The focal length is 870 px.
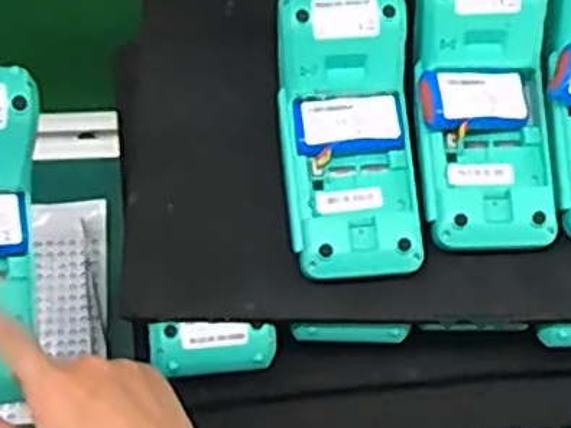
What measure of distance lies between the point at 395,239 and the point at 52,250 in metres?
0.282

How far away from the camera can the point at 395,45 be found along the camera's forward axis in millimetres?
528

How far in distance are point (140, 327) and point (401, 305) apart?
15.8 centimetres

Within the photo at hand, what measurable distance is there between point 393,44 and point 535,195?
0.410ft

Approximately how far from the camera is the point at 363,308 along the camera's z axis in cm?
53.1

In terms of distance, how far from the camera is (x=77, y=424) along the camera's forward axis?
39.1 centimetres

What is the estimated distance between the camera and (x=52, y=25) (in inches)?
31.38

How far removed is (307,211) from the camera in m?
0.522

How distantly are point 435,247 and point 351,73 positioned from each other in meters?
0.119

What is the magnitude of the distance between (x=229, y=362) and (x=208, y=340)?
0.76 inches

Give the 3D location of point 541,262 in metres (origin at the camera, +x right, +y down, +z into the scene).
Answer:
(0.156, 0.029, 0.534)

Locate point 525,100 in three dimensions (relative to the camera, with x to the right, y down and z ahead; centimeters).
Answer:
(15.2, -7.2, 55.0)

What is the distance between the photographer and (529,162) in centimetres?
54.0

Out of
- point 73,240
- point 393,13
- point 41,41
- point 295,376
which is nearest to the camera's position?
point 393,13

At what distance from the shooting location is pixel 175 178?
1.848ft

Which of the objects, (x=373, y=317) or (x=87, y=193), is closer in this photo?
(x=373, y=317)

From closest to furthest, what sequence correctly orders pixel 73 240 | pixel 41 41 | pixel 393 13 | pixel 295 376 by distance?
pixel 393 13 < pixel 295 376 < pixel 73 240 < pixel 41 41

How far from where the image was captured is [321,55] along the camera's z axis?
525 millimetres

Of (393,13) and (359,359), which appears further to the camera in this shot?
(359,359)

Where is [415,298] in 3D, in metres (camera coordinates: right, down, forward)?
(0.079, 0.051, 0.532)

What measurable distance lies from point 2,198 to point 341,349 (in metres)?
0.249

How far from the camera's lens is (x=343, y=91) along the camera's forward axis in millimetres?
539

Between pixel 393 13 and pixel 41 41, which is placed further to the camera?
pixel 41 41
